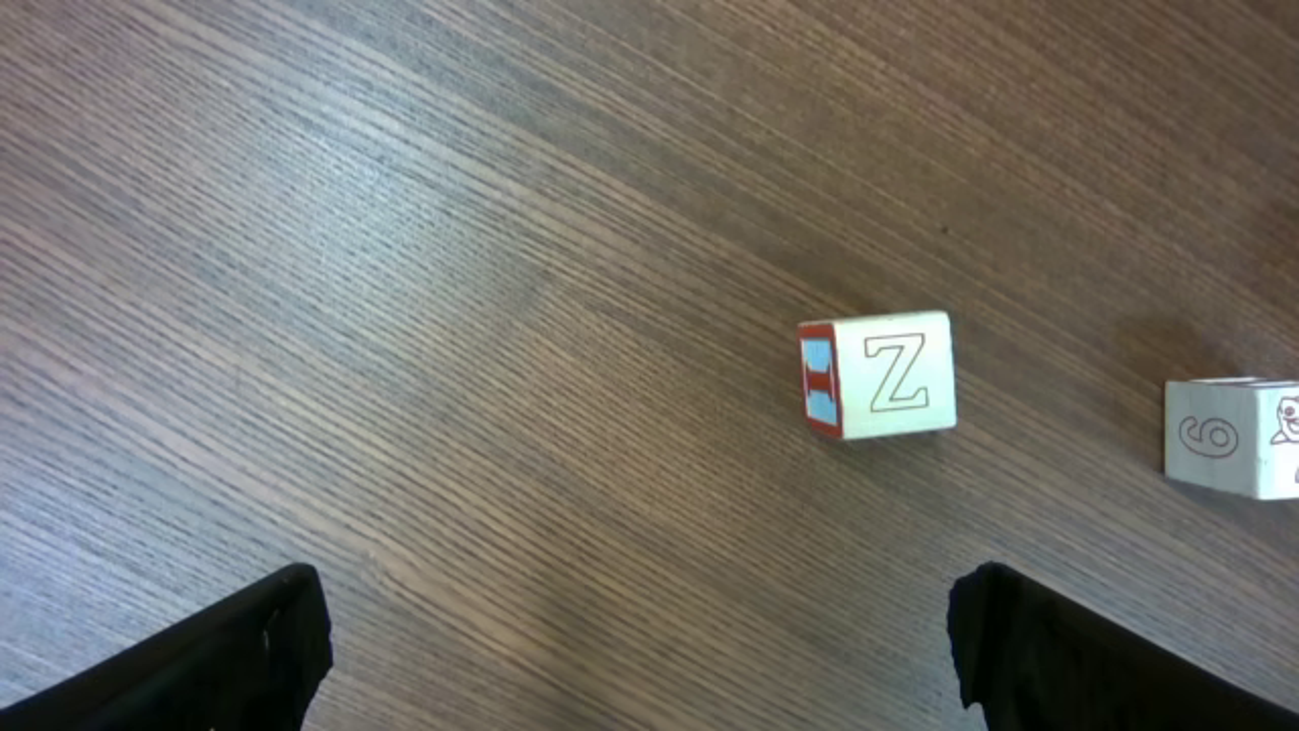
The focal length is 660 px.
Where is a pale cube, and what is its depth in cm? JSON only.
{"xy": [877, 358], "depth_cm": 16.3}
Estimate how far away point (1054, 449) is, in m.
0.201
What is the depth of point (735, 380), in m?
0.192
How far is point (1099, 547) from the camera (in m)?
0.204
